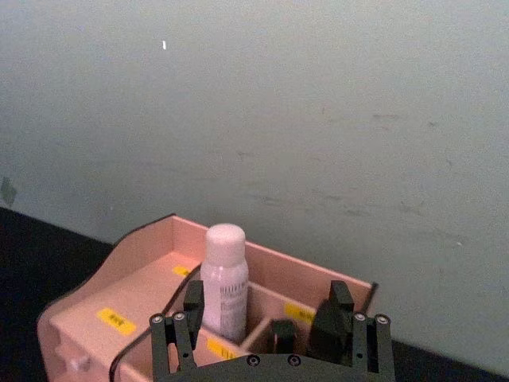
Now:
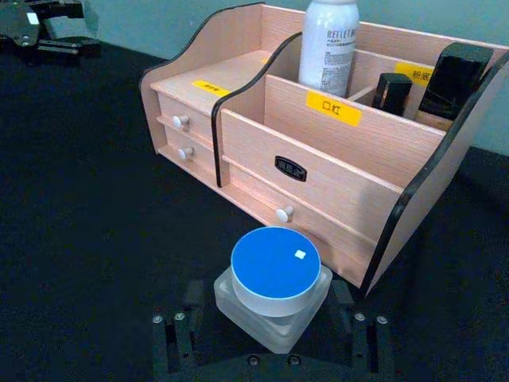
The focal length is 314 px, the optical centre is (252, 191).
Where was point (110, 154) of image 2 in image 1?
out of view
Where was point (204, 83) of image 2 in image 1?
[109, 312]
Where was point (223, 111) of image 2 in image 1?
[122, 367]
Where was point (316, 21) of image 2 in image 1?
[209, 278]
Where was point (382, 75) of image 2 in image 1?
[271, 322]
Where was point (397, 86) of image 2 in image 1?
[284, 340]
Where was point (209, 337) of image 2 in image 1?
out of view
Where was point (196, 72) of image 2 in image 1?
[104, 293]
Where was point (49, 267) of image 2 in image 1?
out of view
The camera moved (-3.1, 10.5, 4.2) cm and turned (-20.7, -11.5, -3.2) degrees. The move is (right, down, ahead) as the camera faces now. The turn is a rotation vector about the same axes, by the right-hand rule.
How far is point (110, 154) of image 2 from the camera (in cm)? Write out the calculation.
In image 1: out of view, so can't triangulate
Depth by eye ≈ 37.5 cm
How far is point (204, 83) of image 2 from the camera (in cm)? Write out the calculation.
In image 1: (109, 312)
Lens distortion: small
With the camera's turn undone = (109, 312) rotated by (20.7, 11.5, 3.2) degrees = (184, 184)
Disparity in y = 184 − 83 = 101 px
Pixels from centre = 184 − 191 = -7 px
Depth = (focal length × move down − pixels from centre × move ahead) / disparity = (314 × 10.5 − (-7) × 4.2) / 101 = (3297 − (-29.4)) / 101 = 3326.4 / 101 = 32.9 cm
